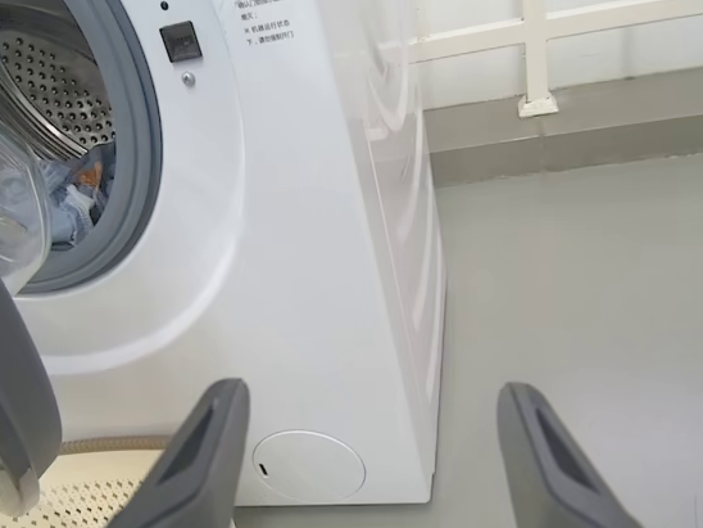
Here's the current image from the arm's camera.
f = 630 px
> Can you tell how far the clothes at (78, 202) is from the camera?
516 mm.
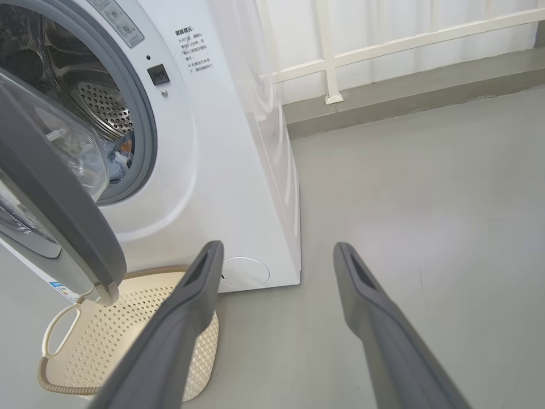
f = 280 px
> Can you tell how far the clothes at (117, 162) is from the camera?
474 mm.
